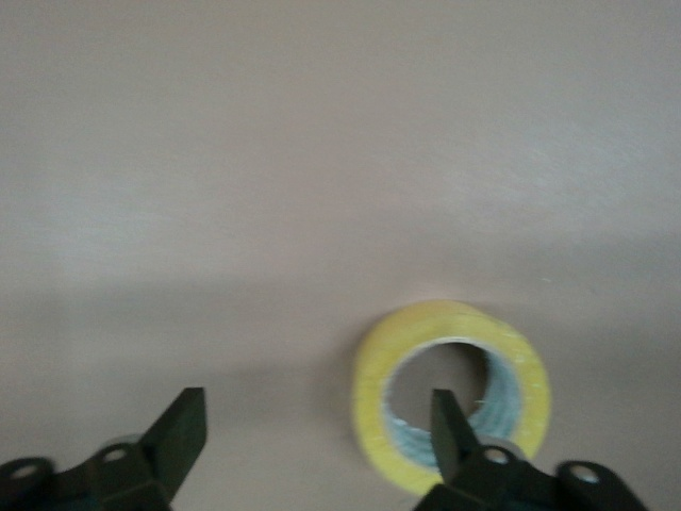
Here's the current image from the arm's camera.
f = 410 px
What is the Euclidean distance between the tape seen at (370,392) and the spot at (255,338)?
Going straight from the tape seen at (370,392) to the spot at (255,338) covers 9.2 centimetres.
Distance between the spot at (32,402) and the spot at (129,69) please
Straight-line distance, the spot at (32,402) to the spot at (129,69): 23.8 centimetres.
What's the range from the camera to the tape seen at (370,392)?
The tape seen at (370,392) lies at roughly 22.7 centimetres from the camera.
Tell me how far into the scene the spot at (414,47) sits, measured from the camera.
The camera sees the spot at (414,47) at a depth of 26.7 centimetres.
Compute the depth of the spot at (129,69) in camera coordinates.
As far as I can tell, the spot at (129,69) is 27.2 centimetres from the camera.
How much distance lies between the spot at (153,285) and the spot at (414,47), point to point?
Between the spot at (153,285) and the spot at (414,47), the distance is 23.4 centimetres.
